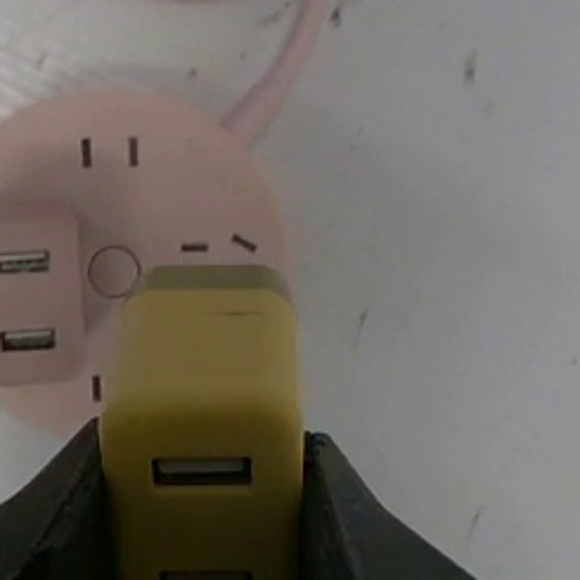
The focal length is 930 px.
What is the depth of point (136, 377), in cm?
12.4
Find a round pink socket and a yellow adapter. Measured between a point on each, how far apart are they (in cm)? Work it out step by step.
Round pink socket: pixel (159, 188), depth ≈ 26.2 cm
Yellow adapter: pixel (202, 436), depth ≈ 12.1 cm
Difference in the image plane ≈ 5.8 cm
Depth difference = 26.2 - 12.1 = 14.1 cm
Straight-line distance = sqrt(difference in the image plane^2 + depth difference^2) = sqrt(5.8^2 + 14.1^2) = 15.2 cm
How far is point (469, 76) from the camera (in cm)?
29.8
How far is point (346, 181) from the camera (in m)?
0.297
